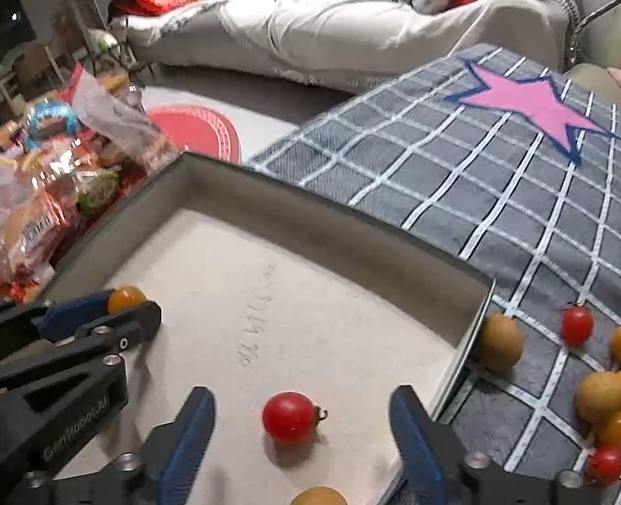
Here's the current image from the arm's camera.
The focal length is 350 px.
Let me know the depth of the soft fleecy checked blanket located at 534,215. The soft fleecy checked blanket located at 534,215 sits about 20.5 centimeters away.
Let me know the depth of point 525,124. Point 525,124 sits about 27.9 centimeters away.
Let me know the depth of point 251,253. Point 251,253 sits about 19.9 centimeters away.
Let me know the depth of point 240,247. Point 240,247 sits about 20.3 centimeters away.
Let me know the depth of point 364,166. Point 364,166 sits about 24.8 centimeters away.
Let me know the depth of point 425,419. Point 425,419 sits about 8.6 centimeters away.
